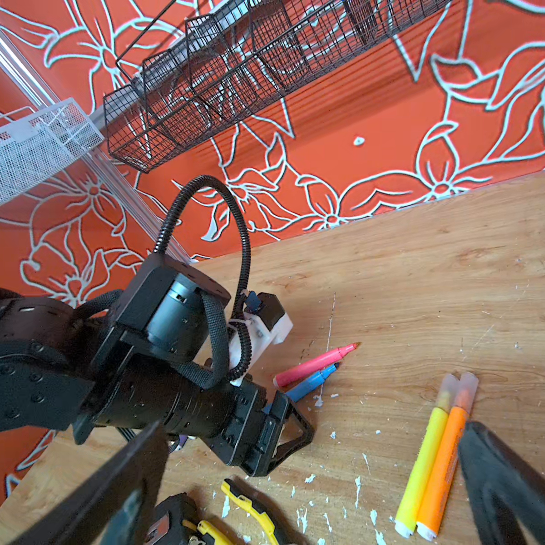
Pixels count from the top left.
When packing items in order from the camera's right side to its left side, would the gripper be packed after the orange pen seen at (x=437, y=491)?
yes

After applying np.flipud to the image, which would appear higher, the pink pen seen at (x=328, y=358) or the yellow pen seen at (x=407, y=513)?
the yellow pen

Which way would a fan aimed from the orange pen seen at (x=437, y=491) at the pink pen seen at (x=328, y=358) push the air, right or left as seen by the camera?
left

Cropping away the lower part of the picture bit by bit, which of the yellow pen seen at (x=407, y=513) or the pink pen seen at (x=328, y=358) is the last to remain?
the pink pen

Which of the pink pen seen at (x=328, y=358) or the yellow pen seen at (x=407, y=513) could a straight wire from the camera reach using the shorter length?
the yellow pen

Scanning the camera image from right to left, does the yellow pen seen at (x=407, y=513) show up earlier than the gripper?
yes

